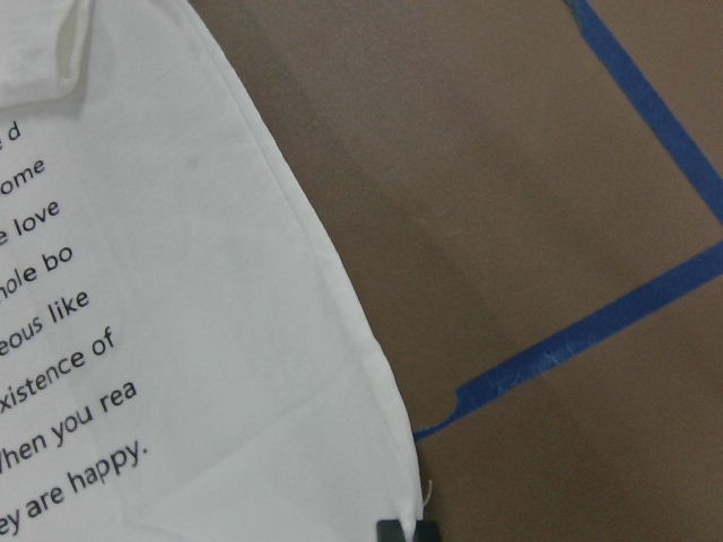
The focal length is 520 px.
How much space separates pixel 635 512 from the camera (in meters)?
0.178

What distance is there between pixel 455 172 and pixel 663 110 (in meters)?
0.082

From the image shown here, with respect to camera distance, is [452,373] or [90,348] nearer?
[452,373]

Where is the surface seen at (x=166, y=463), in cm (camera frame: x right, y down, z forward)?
(-7.7, 7.7, 20.6)

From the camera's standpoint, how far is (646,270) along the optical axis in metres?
0.191

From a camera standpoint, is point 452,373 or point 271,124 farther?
point 271,124

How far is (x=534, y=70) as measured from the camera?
21.1cm

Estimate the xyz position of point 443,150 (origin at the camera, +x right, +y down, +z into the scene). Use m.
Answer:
(0.033, -0.048, 0.212)

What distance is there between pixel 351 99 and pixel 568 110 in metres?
0.088

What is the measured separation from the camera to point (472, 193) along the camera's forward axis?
0.207m

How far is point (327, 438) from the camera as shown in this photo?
0.640 feet

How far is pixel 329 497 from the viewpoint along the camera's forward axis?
19.1 centimetres

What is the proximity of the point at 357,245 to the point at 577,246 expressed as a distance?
0.084 meters

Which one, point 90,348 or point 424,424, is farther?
point 90,348

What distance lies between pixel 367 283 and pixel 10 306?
159 millimetres

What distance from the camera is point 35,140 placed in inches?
9.60

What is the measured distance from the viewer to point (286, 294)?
8.21 inches

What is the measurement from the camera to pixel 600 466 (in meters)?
0.182

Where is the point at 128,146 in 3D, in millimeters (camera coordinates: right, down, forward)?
(-105, -55, 235)

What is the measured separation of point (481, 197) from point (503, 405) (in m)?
0.080

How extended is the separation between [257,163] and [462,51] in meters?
0.098
